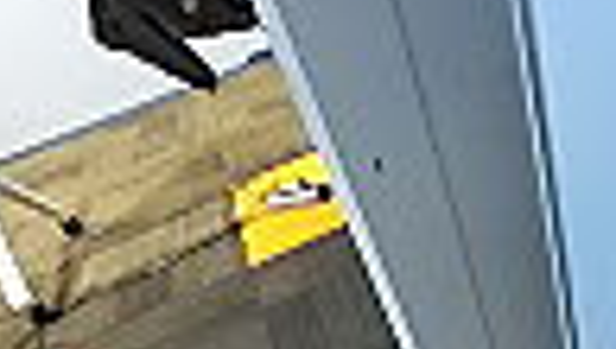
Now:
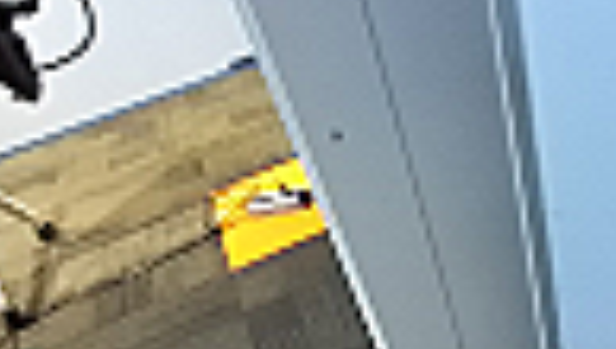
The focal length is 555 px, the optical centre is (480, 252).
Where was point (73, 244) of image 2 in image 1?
[98, 238]
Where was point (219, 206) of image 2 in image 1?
[238, 200]
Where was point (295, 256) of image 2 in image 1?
[314, 251]
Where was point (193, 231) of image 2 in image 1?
[213, 225]
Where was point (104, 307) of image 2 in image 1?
[129, 301]
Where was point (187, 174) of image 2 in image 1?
[207, 168]
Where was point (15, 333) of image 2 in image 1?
[44, 326]
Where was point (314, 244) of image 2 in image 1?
[333, 238]
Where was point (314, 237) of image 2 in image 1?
[333, 231]
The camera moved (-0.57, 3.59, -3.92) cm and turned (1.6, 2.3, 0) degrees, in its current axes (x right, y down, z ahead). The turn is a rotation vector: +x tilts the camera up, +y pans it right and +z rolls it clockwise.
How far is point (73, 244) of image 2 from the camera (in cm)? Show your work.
In image 1: (98, 238)
Lens distortion: small
Corrected for the turn = (98, 238) rotated by (-1.6, -2.3, 0) degrees = (64, 253)
Disparity in x = 64 - 73 = -9 px, too small to triangulate
Depth ~ 222.4 cm
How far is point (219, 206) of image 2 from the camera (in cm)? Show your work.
In image 1: (238, 200)
Lens distortion: small
Corrected for the turn = (238, 200) rotated by (-1.6, -2.3, 0) degrees = (212, 215)
Disparity in y = 215 - 206 = 9 px, too small to triangulate
Depth ~ 213.5 cm
